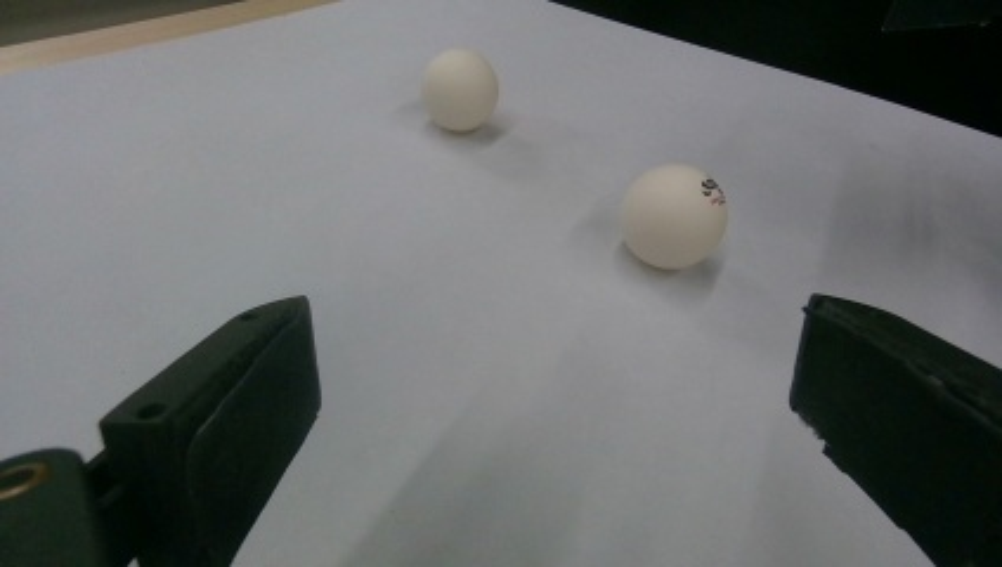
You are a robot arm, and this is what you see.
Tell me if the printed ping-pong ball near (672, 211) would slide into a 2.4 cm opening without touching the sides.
Nope
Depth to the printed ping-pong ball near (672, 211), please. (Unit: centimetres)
18.1 cm
